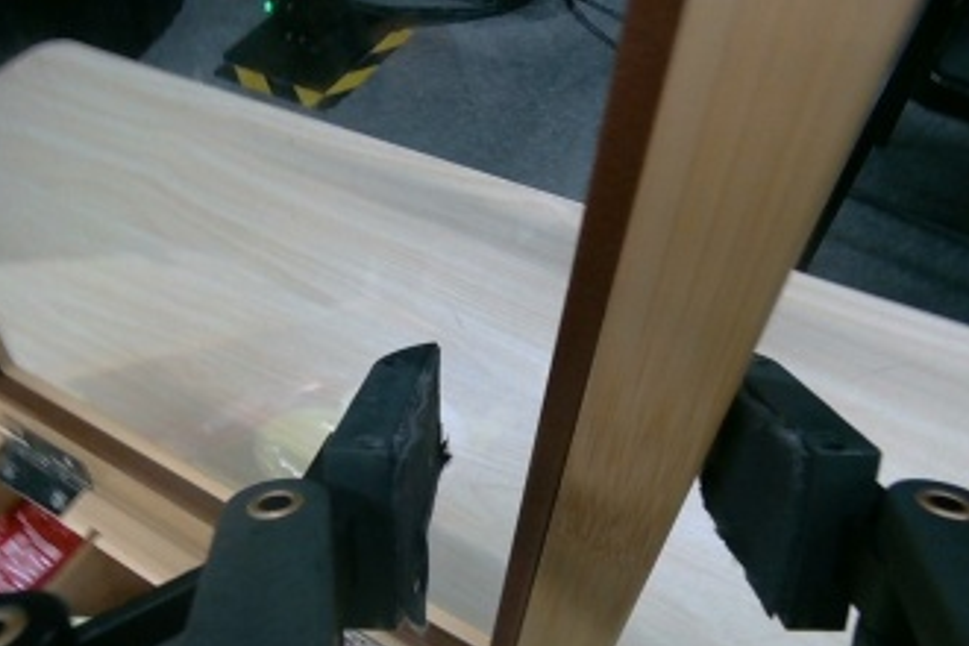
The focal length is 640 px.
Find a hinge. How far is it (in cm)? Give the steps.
Position in the image: (30, 465)
Edge pixels: (27, 494), (56, 447)
Span in pixels = √((56 - 27)² + (494 - 447)²) = 55 px
Actual span ≈ 1.8 cm
Distance = focal length · actual span / span in pixels = 640 · 1.8 / 55 = 20.9 cm
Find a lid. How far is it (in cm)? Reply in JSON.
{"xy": [201, 251], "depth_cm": 34.9}
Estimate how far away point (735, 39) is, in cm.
5.9
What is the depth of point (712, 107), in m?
0.063
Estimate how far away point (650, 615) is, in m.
0.242
